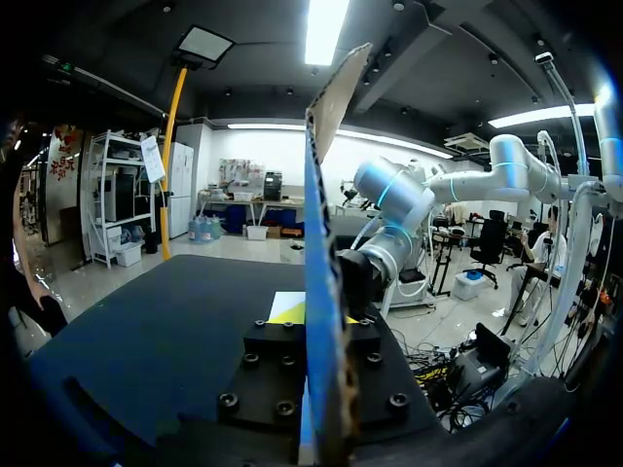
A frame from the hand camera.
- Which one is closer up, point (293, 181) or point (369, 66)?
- point (369, 66)
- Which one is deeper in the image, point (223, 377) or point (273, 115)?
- point (273, 115)
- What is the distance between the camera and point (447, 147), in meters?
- 4.40 m
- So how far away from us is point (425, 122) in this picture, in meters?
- 4.30 m
